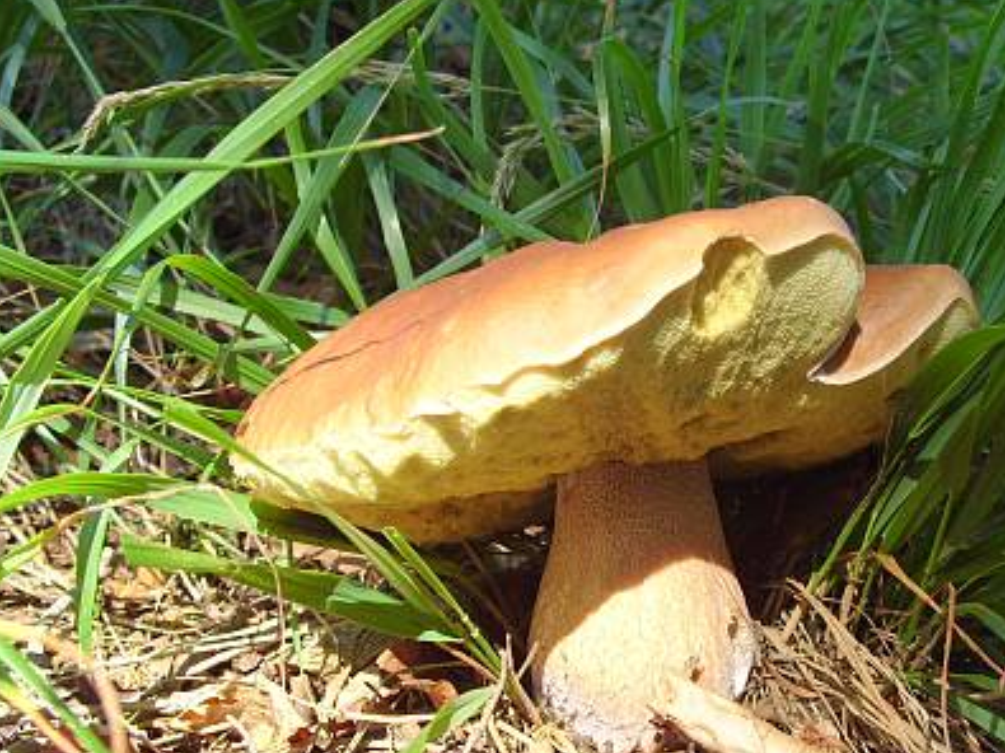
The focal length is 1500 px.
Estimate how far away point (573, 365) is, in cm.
33.3
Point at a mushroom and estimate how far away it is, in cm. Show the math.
Location: (606, 423)
Endpoints: (260, 494), (973, 316)
Apparent size = √((973 - 260)² + (494 - 316)²) = 735 px
Real size ≈ 18.2 cm
Distance from the camera = focal length × real size / apparent size = 1500 × 18.2 / 735 = 37.1 cm
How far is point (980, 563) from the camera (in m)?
0.40
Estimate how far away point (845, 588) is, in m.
0.43
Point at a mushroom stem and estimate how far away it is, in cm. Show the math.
Location: (637, 601)
Endpoints: (614, 751), (657, 464)
Apparent size = √((657 - 614)² + (751 - 464)²) = 290 px
Real size ≈ 8.1 cm
Distance from the camera = focal length × real size / apparent size = 1500 × 8.1 / 290 = 41.9 cm
